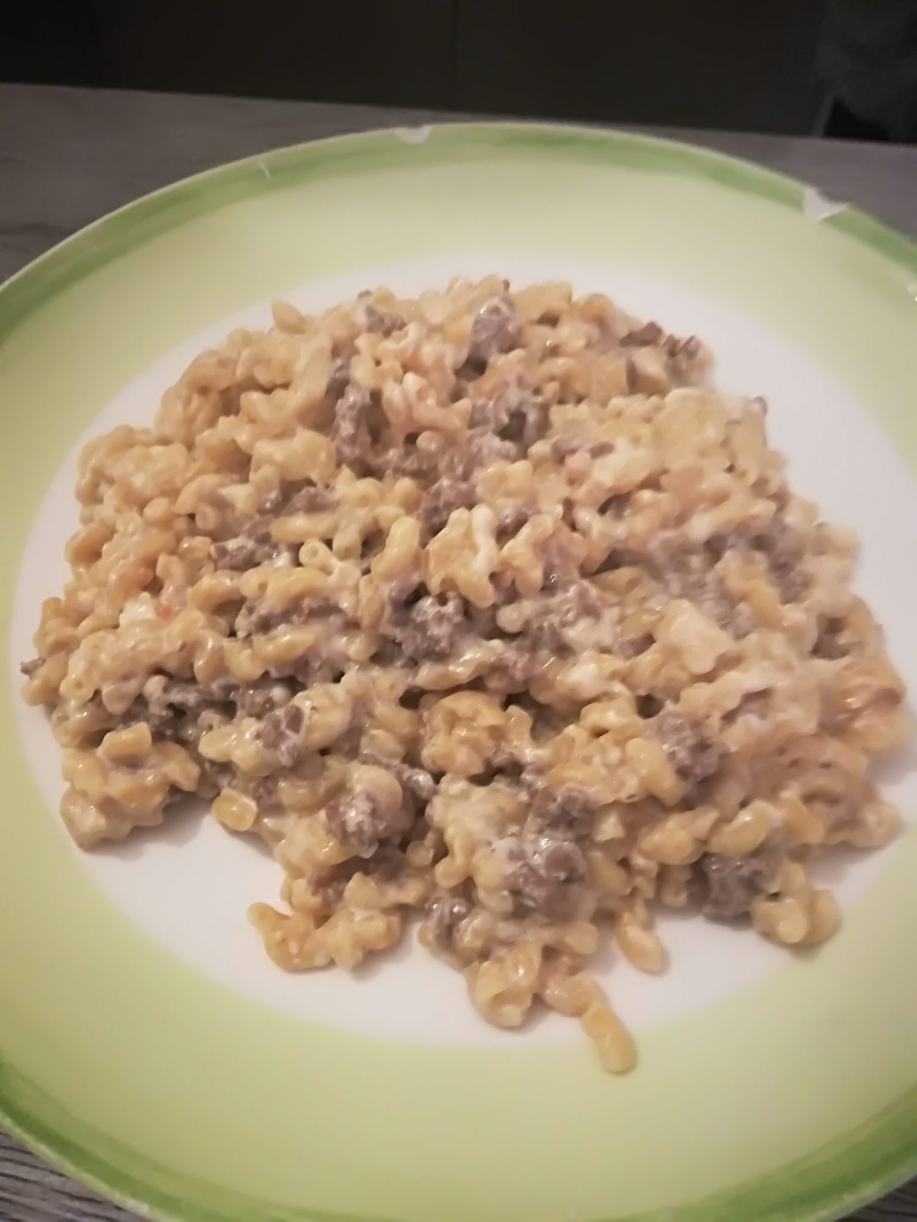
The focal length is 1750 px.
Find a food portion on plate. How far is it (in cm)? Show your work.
Pixel: (469, 643)
Endpoints: (84, 526), (891, 746)
Size in the image = sqrt((891 - 84)^2 + (746 - 526)^2) = 836 px
Physical size: about 17.5 cm
Depth = focal length * physical size / size in the image = 1750 * 17.5 / 836 = 36.6 cm
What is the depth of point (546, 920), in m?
0.345
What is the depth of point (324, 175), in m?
0.475
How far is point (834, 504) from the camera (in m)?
0.404
